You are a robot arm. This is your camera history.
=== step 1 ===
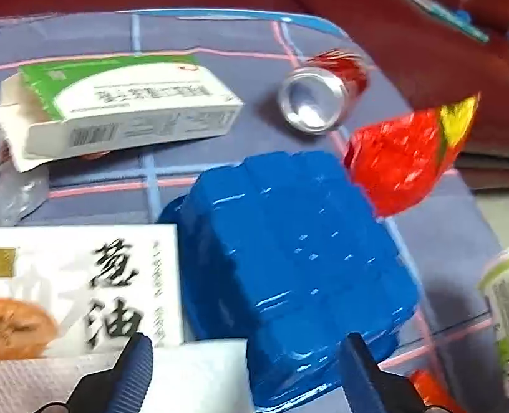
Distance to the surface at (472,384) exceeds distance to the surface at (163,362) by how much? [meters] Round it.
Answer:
About 0.09 m.
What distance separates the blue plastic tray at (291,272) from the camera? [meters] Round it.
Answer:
About 0.17 m.
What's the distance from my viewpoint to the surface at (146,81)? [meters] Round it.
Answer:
About 0.24 m.
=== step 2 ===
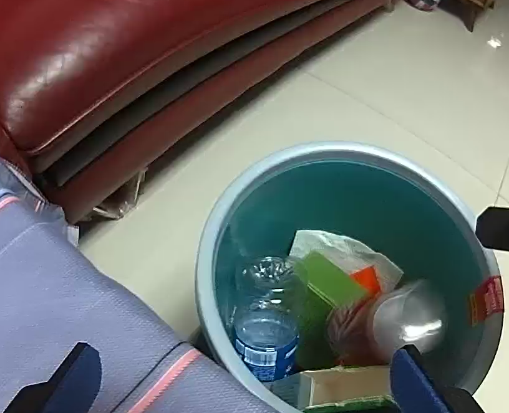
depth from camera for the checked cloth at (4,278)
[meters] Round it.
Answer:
About 0.17 m.
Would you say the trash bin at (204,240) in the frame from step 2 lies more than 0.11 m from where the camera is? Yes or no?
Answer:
Yes.
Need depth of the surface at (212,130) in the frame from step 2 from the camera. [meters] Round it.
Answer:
About 0.90 m.
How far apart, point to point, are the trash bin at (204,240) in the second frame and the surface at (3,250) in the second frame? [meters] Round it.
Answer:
About 0.13 m.
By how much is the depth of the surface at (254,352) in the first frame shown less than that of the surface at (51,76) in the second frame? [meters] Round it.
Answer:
0.25 m.
